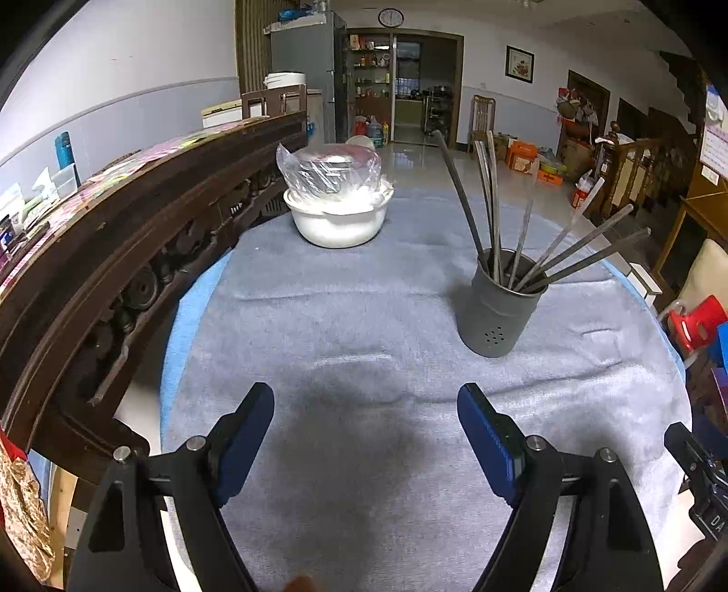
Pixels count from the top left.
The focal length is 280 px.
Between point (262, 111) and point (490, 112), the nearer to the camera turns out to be point (262, 111).
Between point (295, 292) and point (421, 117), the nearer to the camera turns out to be point (295, 292).
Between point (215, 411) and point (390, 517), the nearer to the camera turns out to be point (390, 517).
